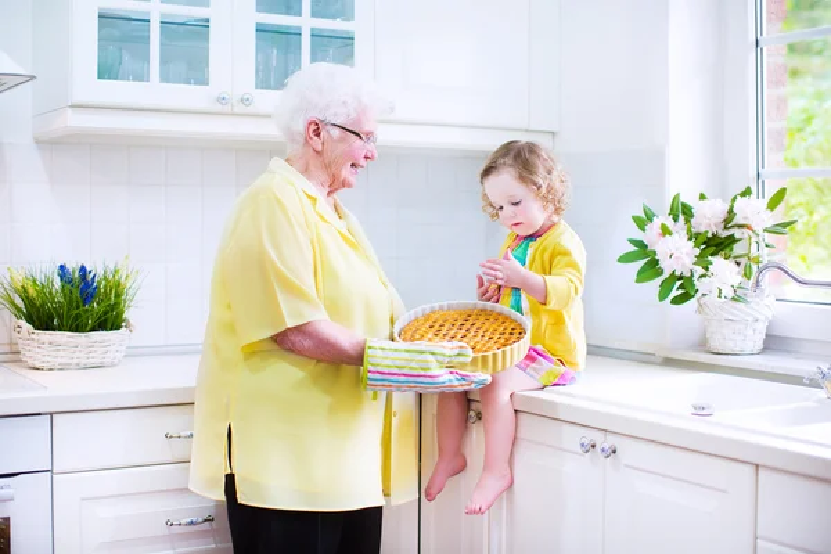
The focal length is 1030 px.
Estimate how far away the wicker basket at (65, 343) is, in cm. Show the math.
Opposite edges: (16, 342), (128, 344)
Real span ≈ 27.0 cm
Span in the image = √((128 − 16)² + (344 − 342)²) = 112 px
Distance from the camera = focal length × real span ÷ span in the image = 1030 × 27.0 ÷ 112 = 248.3 cm
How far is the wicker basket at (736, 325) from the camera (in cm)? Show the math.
Opposite edges: (697, 309), (774, 309)
Real span ≈ 18.6 cm
Span in the image = 774 − 697 = 77 px
Distance from the camera = focal length × real span ÷ span in the image = 1030 × 18.6 ÷ 77 = 248.8 cm
